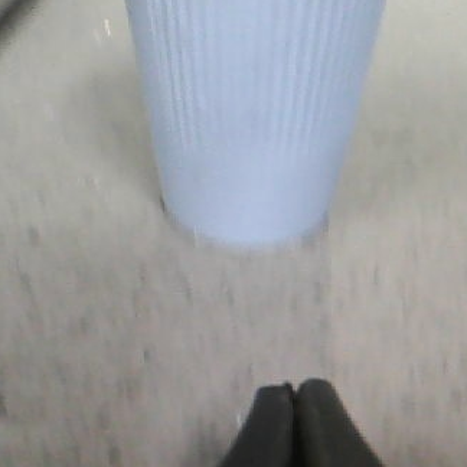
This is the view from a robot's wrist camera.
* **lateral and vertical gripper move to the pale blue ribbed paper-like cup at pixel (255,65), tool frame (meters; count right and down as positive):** (-0.011, -0.051)
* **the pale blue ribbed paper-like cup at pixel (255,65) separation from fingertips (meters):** 0.099
